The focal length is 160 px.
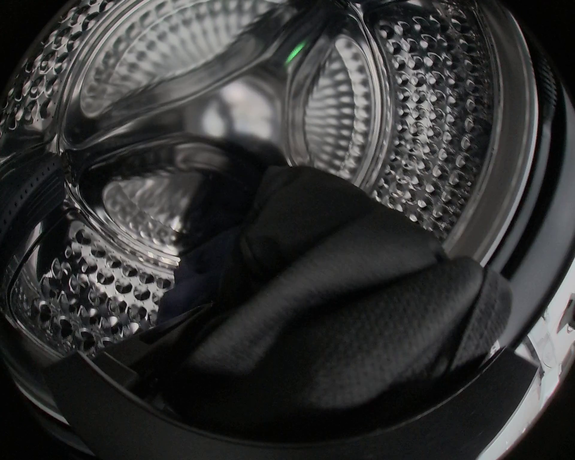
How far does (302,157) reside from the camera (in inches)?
7.84
